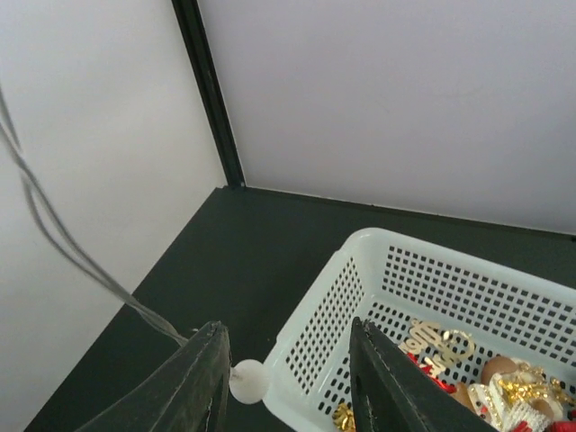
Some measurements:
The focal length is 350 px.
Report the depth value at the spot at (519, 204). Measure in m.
0.615 m

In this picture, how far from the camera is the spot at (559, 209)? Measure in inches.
23.4 in

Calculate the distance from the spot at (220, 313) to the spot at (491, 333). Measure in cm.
37.3 cm

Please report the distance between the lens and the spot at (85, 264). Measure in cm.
49.4 cm

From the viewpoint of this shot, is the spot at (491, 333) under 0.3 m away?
No

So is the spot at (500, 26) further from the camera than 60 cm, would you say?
No

